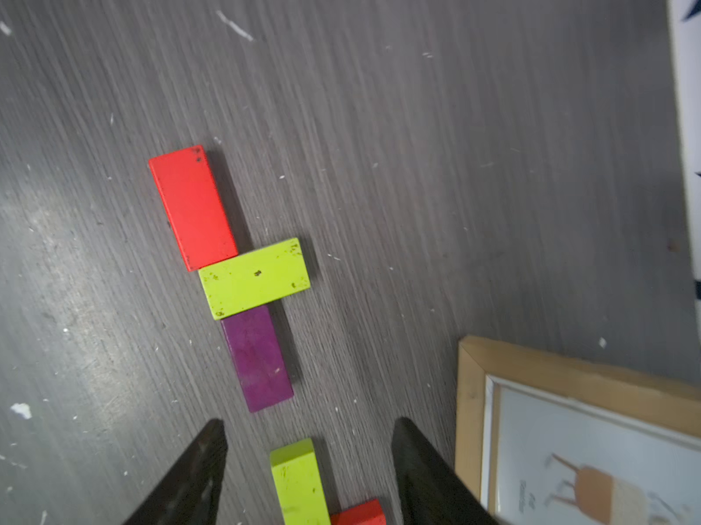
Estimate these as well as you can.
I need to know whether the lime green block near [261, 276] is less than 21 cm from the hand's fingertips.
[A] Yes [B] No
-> [A]
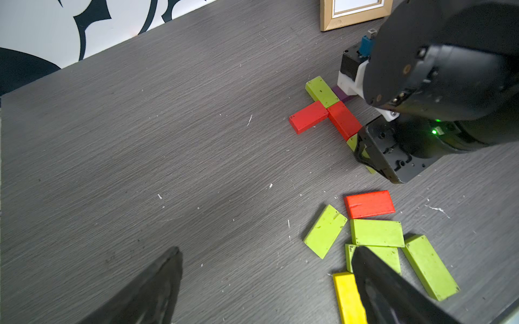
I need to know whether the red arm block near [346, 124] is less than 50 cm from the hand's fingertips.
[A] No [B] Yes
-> [B]
